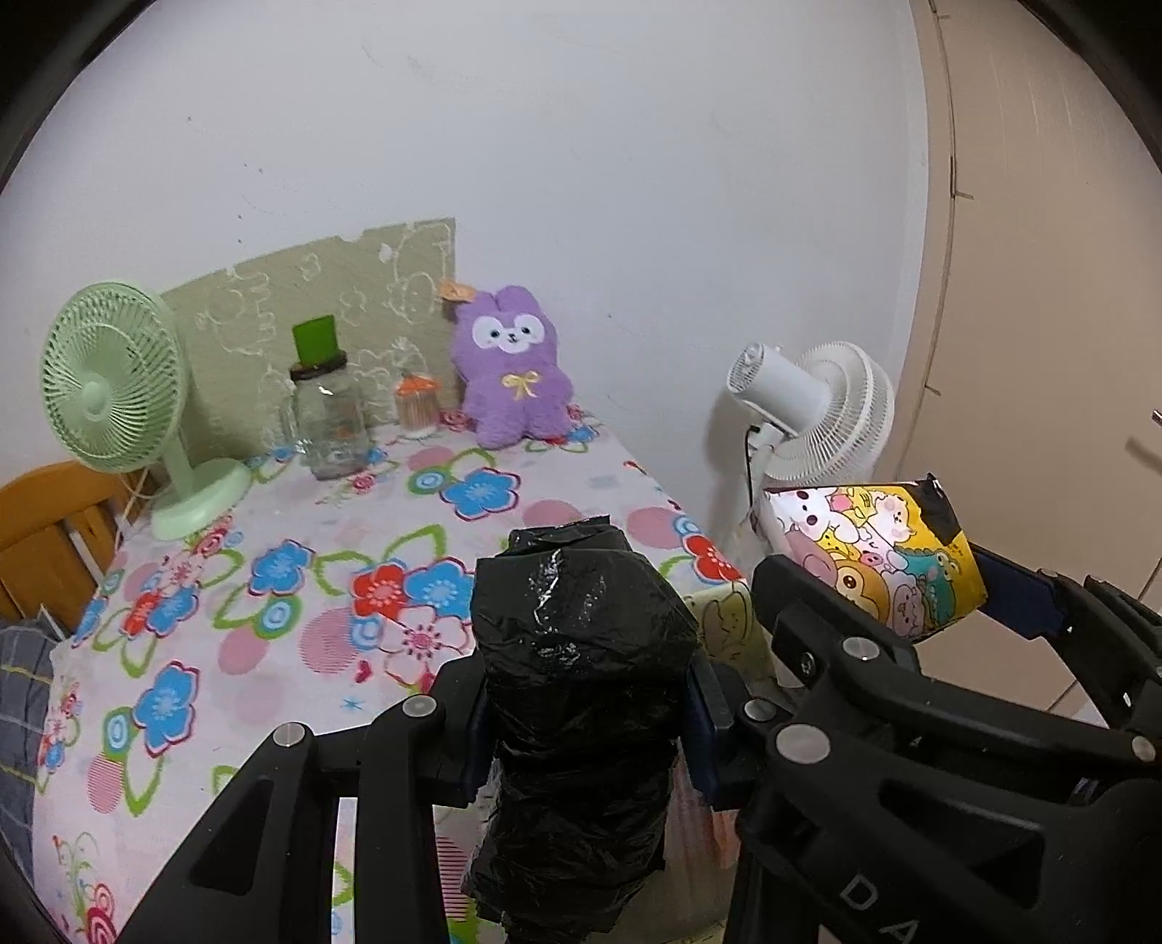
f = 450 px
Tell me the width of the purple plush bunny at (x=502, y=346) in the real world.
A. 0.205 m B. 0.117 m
B.
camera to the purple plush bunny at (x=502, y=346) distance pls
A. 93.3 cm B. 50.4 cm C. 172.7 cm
B.
